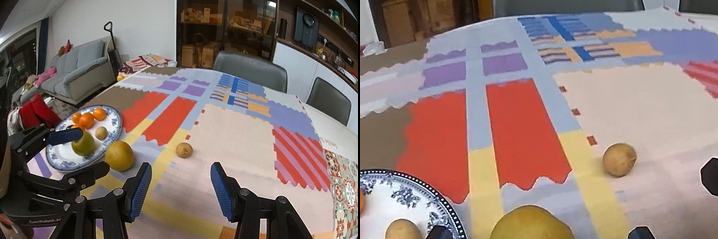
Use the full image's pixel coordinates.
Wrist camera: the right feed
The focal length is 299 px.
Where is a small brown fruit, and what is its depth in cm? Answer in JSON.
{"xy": [619, 160], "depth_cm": 22.5}
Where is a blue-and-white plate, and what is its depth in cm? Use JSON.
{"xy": [442, 212], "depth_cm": 20.3}
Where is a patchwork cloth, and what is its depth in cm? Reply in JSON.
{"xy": [641, 96], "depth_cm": 32.7}
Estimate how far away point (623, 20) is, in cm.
55.3
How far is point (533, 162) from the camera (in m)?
0.255
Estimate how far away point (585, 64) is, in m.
0.392
